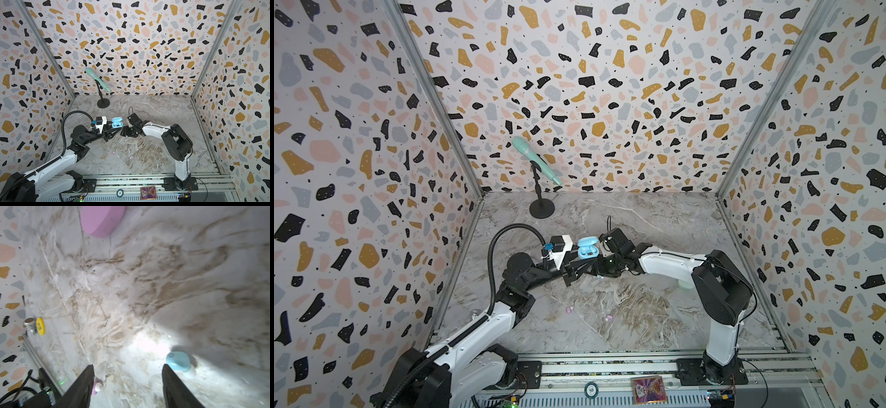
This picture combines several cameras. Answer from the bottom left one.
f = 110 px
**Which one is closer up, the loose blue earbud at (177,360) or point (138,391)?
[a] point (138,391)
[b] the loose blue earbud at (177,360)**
b

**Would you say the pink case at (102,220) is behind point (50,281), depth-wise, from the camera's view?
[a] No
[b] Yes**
a

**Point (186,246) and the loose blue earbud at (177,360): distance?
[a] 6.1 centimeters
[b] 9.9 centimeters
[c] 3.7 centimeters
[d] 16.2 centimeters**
b

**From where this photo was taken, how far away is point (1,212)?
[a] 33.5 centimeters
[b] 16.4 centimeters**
a

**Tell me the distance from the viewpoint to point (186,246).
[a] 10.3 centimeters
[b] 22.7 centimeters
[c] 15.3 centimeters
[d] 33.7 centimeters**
a

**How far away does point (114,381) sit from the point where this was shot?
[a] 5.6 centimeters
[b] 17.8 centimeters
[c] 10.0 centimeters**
b

